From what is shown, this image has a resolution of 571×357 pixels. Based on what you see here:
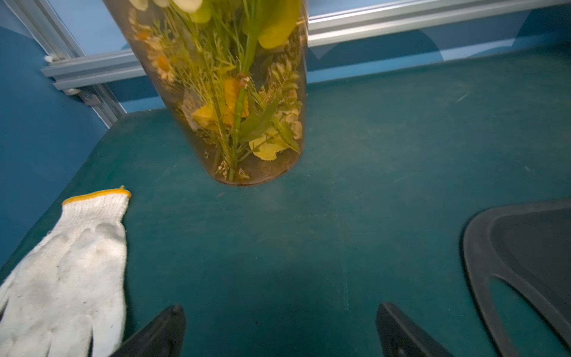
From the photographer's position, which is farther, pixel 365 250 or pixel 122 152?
pixel 122 152

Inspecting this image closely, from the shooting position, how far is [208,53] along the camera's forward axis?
0.14 m

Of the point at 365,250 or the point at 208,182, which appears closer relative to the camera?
the point at 365,250

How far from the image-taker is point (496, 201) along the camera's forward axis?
6.84 inches

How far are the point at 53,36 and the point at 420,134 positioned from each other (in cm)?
54.3

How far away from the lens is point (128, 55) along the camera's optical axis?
30.7cm

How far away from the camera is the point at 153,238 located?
0.640ft

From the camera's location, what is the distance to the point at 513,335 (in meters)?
0.12

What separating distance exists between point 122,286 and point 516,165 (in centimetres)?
37.5

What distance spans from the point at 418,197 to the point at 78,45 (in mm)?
534

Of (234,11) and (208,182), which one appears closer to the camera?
(234,11)

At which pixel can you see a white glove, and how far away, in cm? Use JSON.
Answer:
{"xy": [67, 272], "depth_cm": 17.1}

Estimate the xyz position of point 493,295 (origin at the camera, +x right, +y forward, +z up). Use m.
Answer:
(0.143, 0.134, -0.068)

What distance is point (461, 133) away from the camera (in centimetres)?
22.7

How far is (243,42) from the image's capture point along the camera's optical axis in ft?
0.46

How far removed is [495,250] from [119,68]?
50.7 centimetres

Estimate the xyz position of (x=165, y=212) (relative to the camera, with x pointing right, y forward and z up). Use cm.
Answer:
(-12.4, 21.2, -2.5)

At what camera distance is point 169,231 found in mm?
197
